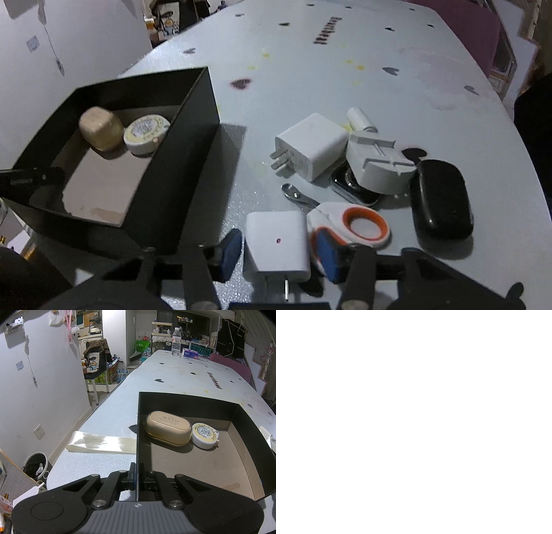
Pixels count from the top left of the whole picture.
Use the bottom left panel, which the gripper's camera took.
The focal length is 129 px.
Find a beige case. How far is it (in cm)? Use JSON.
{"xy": [168, 429], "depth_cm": 17.6}
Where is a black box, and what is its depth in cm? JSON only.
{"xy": [190, 399], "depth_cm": 19.2}
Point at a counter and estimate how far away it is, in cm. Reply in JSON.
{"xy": [107, 413], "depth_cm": 26.0}
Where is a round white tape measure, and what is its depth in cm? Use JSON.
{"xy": [205, 436], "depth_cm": 19.2}
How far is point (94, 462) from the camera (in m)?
0.178
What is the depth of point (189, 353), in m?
0.749
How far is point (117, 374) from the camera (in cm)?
208.0
